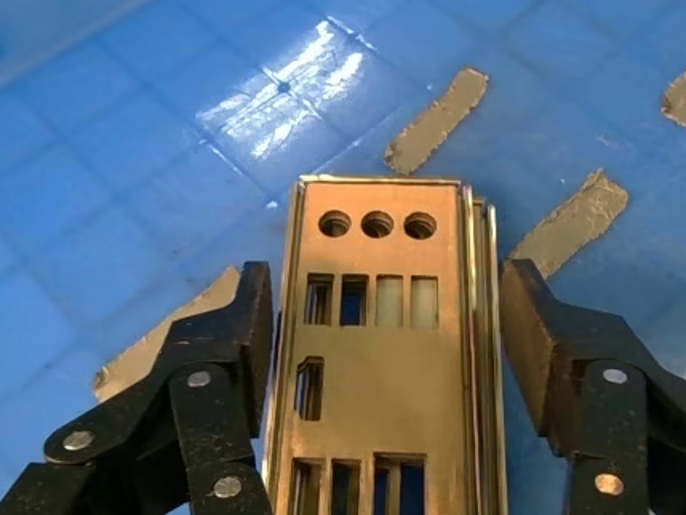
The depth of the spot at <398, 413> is 16.1cm.
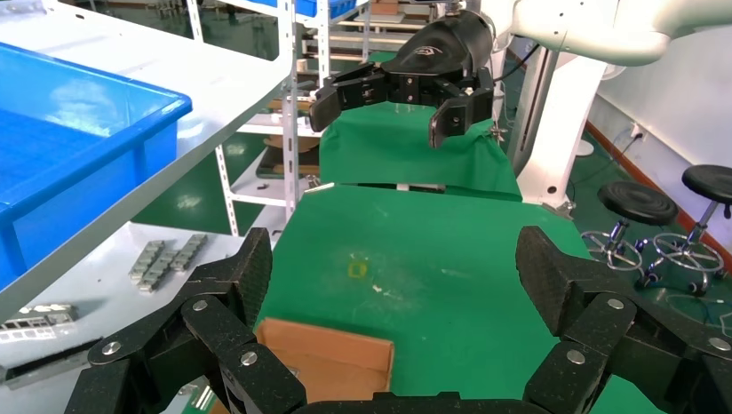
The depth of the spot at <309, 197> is 84.8cm.
